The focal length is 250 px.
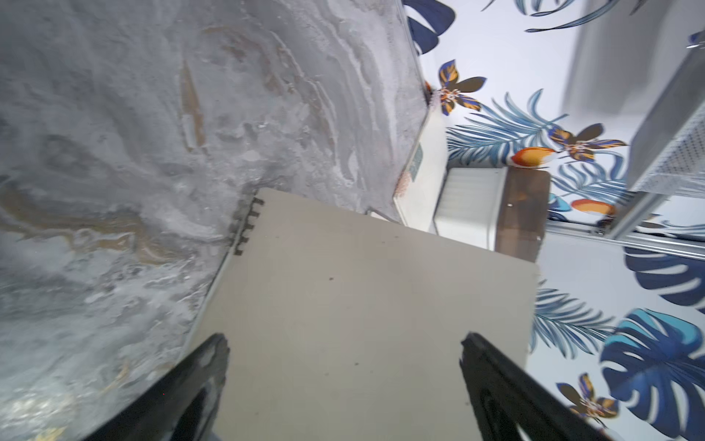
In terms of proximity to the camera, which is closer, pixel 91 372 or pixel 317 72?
pixel 91 372

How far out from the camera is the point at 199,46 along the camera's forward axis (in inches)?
6.03

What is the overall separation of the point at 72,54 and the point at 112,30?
0.069ft

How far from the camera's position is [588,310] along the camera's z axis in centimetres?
66.7

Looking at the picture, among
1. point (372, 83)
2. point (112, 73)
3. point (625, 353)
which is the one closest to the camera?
point (112, 73)

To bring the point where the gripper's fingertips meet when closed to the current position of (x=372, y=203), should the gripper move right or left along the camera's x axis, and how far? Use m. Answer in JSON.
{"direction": "right", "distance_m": 0.036}

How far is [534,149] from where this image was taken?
555 mm

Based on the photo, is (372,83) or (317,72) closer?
(317,72)

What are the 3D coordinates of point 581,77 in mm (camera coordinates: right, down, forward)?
(372, -195, 391)

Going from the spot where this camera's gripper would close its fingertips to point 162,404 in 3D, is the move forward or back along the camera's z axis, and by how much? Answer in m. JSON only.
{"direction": "back", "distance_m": 0.036}

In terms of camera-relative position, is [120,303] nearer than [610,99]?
Yes

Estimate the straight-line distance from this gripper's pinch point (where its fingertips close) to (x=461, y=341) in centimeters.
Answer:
4.7

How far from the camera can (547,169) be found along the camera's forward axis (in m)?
0.59

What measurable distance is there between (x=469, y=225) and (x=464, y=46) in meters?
0.34

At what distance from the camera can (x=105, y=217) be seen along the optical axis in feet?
0.42

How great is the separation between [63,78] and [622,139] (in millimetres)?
727

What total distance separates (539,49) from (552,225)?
598mm

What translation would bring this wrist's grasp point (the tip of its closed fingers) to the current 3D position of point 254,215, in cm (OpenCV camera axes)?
(-7.4, -4.6, 9.9)

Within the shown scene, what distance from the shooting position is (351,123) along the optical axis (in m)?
0.29

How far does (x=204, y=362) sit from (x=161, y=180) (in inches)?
4.47

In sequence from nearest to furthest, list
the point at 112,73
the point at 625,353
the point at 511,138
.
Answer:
the point at 112,73 → the point at 511,138 → the point at 625,353

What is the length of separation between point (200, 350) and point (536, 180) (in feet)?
2.24

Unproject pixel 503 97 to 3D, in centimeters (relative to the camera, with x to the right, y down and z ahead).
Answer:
(30.2, -20.1, 47.5)

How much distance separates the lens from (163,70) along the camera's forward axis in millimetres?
140

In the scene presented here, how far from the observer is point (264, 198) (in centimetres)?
19.8

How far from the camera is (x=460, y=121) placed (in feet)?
1.86

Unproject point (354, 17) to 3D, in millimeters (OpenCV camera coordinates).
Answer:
(7, -197, 271)
